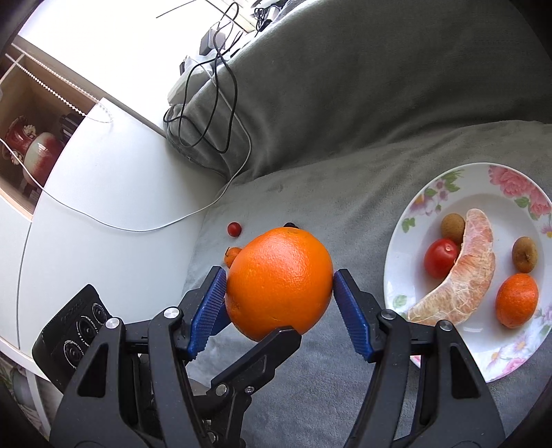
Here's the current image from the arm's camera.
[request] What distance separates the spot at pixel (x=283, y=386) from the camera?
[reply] 182 mm
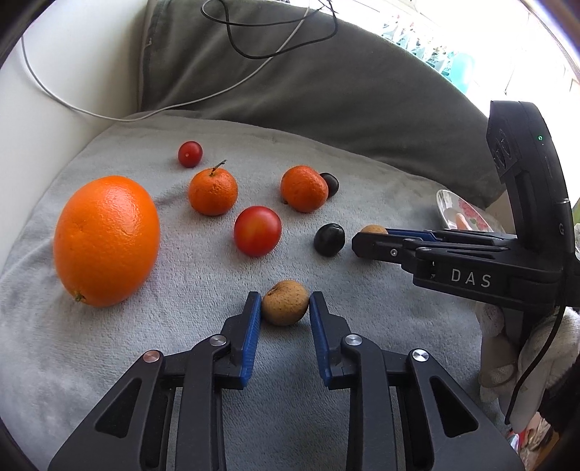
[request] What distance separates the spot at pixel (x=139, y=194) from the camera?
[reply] 100 mm
